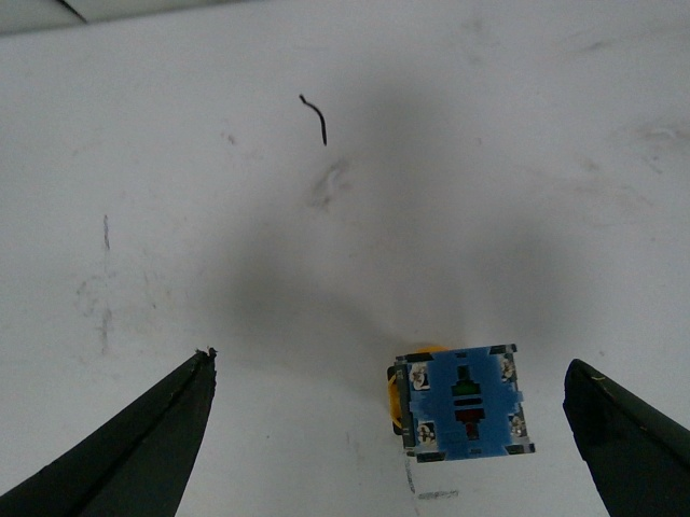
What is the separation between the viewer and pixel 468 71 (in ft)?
0.776

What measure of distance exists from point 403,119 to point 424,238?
0.225 feet

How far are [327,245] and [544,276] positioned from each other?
0.347 feet

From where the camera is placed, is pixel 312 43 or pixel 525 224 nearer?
pixel 525 224

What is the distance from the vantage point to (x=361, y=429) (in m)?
0.191

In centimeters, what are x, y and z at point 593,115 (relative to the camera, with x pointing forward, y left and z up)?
(22.4, -13.0, 7.8)

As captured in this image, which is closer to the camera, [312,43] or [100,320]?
[100,320]

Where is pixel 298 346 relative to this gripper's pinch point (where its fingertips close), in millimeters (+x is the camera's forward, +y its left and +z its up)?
(102, 31, -17)

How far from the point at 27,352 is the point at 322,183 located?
17.1 centimetres

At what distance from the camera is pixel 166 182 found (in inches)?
9.15

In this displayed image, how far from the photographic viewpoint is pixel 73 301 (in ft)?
0.716

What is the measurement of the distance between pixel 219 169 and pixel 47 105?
0.119m

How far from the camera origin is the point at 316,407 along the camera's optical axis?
195mm

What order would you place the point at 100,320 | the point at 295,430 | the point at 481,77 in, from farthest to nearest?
1. the point at 481,77
2. the point at 100,320
3. the point at 295,430

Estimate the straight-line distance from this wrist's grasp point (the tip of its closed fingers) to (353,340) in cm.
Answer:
10.1

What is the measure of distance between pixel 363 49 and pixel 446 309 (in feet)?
0.512

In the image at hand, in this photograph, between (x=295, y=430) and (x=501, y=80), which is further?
(x=501, y=80)

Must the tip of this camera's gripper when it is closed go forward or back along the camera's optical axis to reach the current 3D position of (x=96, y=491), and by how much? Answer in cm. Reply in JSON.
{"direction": "back", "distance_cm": 4.1}

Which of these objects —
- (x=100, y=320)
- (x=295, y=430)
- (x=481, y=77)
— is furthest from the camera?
(x=481, y=77)

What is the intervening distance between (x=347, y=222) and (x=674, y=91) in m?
0.186

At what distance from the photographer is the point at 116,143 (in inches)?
9.51

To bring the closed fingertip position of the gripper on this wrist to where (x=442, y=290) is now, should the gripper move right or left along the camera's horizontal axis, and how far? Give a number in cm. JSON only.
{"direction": "right", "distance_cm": 3.7}

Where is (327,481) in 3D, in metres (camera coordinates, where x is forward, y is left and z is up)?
(0.186, 0.008, -0.095)

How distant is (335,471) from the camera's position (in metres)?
0.187

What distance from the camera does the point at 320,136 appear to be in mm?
233

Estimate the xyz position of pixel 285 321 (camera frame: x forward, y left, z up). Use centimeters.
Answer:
(20.7, 2.9, -2.7)

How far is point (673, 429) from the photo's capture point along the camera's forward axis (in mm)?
76
